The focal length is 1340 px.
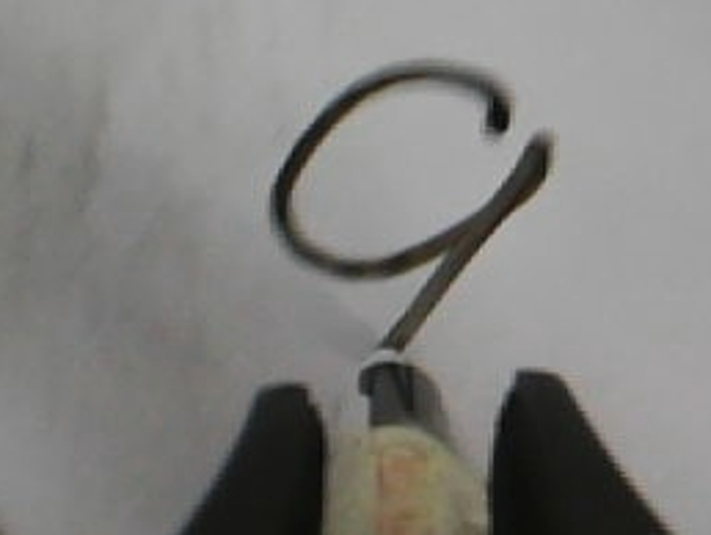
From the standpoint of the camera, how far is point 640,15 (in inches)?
7.22

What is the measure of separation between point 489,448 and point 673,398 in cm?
9.6

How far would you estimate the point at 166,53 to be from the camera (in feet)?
0.696

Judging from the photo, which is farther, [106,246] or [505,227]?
[106,246]

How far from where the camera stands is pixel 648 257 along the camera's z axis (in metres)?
0.188

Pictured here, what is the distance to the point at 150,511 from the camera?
223 millimetres

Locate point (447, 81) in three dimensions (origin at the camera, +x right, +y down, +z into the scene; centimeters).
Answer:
(1.3, -2.7, 19.4)

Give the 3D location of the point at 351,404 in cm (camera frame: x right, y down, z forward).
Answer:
(-0.1, 2.0, 20.8)

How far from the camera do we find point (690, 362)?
188mm

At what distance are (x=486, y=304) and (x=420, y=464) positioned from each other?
0.320ft

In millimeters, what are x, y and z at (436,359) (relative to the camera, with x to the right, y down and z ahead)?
(12, 14, 202)

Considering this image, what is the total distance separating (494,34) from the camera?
0.629 feet

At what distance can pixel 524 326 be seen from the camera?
7.74 inches

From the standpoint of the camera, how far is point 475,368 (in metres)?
0.200

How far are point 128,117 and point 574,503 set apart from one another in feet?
0.459

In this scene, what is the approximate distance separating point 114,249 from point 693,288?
0.301ft

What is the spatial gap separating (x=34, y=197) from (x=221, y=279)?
0.036 m

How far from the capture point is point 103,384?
0.733 feet

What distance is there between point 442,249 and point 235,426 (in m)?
0.045
